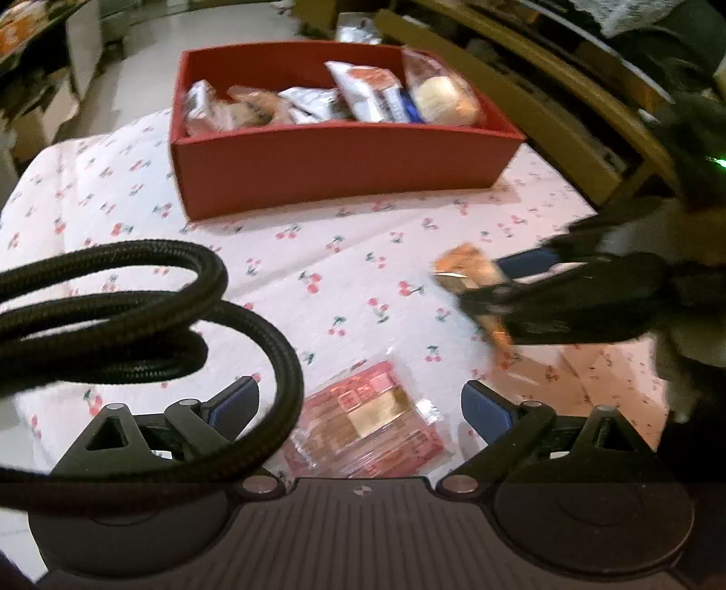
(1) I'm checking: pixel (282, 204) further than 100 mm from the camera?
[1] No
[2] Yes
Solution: 2
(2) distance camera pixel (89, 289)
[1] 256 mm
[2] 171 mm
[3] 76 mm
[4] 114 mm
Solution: 2
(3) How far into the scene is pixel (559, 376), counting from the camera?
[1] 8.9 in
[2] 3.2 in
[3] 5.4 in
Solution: 1
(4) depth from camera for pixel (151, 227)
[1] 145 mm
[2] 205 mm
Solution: 2
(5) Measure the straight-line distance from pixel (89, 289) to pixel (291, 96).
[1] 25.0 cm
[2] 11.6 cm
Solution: 1
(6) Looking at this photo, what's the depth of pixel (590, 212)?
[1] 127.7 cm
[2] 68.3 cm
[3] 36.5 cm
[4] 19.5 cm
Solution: 3
